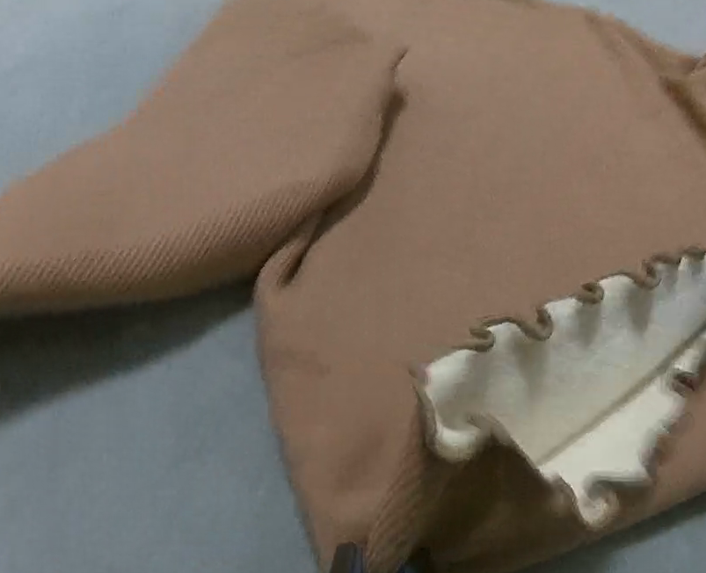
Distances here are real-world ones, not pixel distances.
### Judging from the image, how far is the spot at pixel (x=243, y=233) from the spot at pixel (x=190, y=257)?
About 2.2 cm.

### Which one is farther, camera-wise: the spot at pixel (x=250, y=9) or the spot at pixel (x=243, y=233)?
The spot at pixel (x=250, y=9) is more distant.

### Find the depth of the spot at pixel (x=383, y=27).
Its depth is about 38.5 cm.

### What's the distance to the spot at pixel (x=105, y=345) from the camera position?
That's 20.7 cm.

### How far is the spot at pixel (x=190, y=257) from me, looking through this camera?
Around 21.0 cm.

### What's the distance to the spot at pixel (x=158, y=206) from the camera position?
Roughly 21.8 cm from the viewpoint.

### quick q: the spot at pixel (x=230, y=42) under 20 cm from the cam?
No

